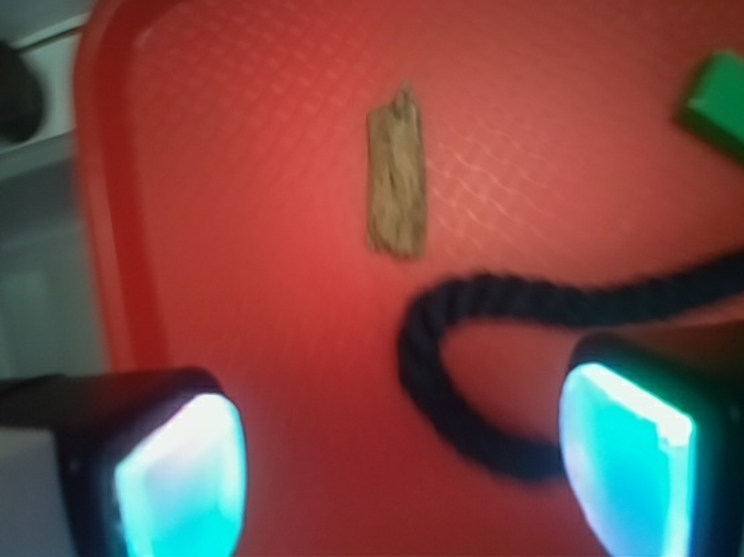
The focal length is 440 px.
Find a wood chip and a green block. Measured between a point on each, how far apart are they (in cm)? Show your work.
Wood chip: pixel (397, 169), depth ≈ 15.9 cm
Green block: pixel (737, 109), depth ≈ 15.7 cm
Difference across the image ≈ 13.0 cm
Depth difference = 15.9 - 15.7 = 0.2 cm
Total distance = sqrt(difference across the image^2 + depth difference^2) = sqrt(13.0^2 + 0.2^2) = 13.0 cm
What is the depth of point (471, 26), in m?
0.176
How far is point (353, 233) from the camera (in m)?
0.172
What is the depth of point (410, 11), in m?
0.177
